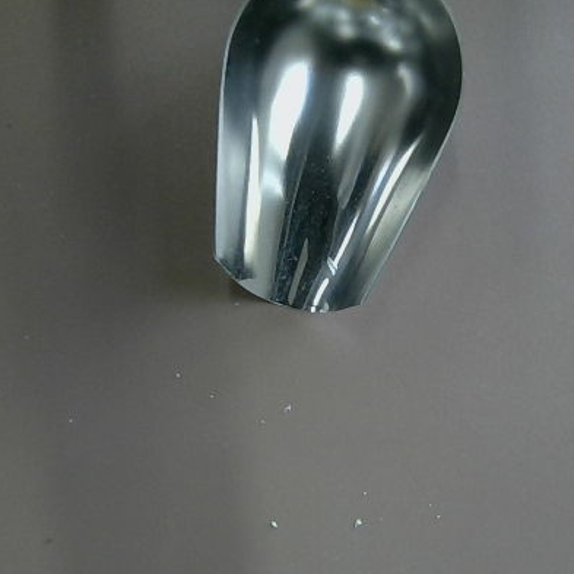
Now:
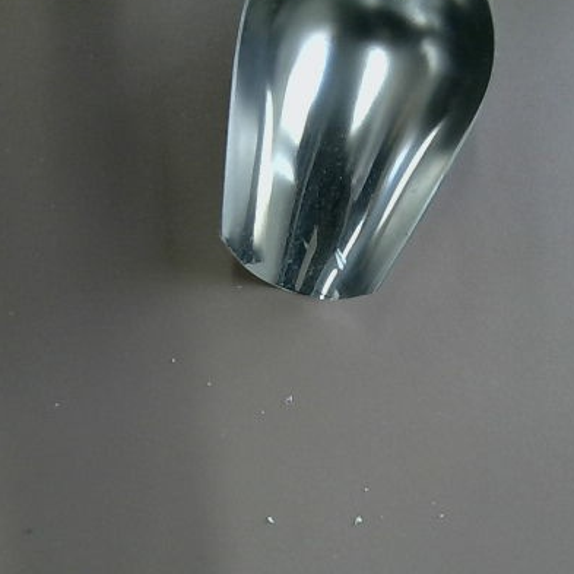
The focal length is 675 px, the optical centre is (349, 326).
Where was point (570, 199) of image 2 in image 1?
[549, 207]
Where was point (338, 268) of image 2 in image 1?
[327, 280]
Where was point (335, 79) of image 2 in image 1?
[316, 105]
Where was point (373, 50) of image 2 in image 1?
[351, 76]
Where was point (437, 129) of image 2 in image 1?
[414, 146]
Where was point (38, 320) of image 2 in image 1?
[51, 342]
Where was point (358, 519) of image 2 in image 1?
[358, 521]
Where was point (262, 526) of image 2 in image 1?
[267, 530]
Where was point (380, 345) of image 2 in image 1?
[372, 353]
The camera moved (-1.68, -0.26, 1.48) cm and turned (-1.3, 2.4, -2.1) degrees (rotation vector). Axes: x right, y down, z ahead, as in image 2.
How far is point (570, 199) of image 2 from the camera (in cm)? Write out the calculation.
Match in image 1: (549, 207)
Lens distortion: small
Corrected for the turn = (549, 207) rotated by (1.3, -2.4, 2.1) degrees = (524, 199)
Shift in x = 524 - 570 = -46 px
Pixels from centre = 524 - 349 = 175 px
Depth = (focal length * move right - pixels from centre * move ahead) / shift = (675 * (-1.68) - 175 * 1.48) / (-46) = (-1134 - 259) / (-46) = -1393 / (-46) = 30.3 cm
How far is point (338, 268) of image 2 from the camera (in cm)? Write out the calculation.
Match in image 1: (327, 280)
Lens distortion: small
Corrected for the turn = (327, 280) rotated by (1.3, -2.4, 2.1) degrees = (301, 263)
Shift in x = 301 - 338 = -37 px
Pixels from centre = 301 - 349 = -48 px
Depth = (focal length * move right - pixels from centre * move ahead) / shift = (675 * (-1.68) - (-48) * 1.48) / (-37) = (-1134 - (-71.04)) / (-37) = -1062.96 / (-37) = 28.7 cm
